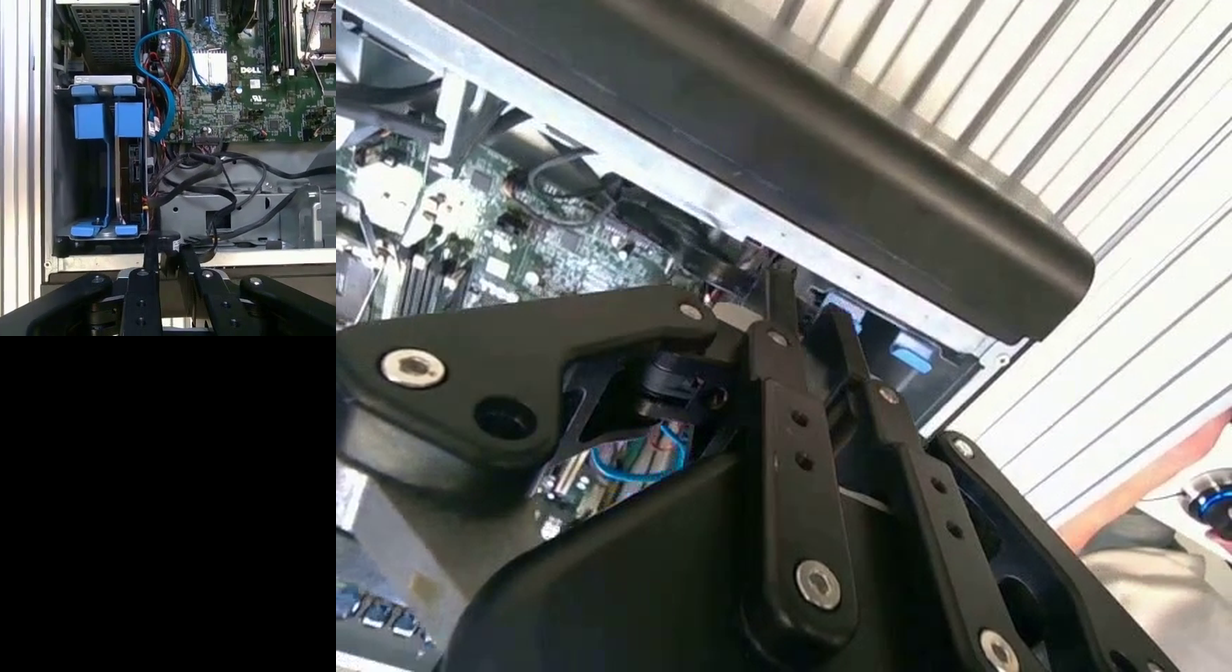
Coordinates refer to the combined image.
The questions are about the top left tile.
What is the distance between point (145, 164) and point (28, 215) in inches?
8.15

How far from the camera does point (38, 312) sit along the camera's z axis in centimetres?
8.6

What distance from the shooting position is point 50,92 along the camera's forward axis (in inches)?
7.61

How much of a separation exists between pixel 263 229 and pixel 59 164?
197 mm

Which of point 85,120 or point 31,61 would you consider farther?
point 31,61

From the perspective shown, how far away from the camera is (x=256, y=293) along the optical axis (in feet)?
0.35

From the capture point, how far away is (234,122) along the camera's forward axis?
36.0 centimetres

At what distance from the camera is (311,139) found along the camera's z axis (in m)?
0.37

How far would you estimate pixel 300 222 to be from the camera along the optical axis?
0.24m

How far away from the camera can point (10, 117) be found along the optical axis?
1.117 ft

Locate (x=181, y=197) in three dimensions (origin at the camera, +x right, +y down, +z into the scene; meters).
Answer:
(0.012, 0.028, 0.267)

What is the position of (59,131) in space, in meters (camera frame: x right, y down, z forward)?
(-0.088, -0.029, 0.219)

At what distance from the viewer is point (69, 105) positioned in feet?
0.74

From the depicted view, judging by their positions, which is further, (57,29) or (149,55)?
(149,55)

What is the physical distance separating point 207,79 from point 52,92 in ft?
0.69

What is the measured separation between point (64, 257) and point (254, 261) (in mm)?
133

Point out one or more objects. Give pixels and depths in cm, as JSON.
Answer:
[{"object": "disk", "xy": [131, 183], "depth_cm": 20.9}]

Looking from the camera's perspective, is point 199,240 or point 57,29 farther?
point 199,240
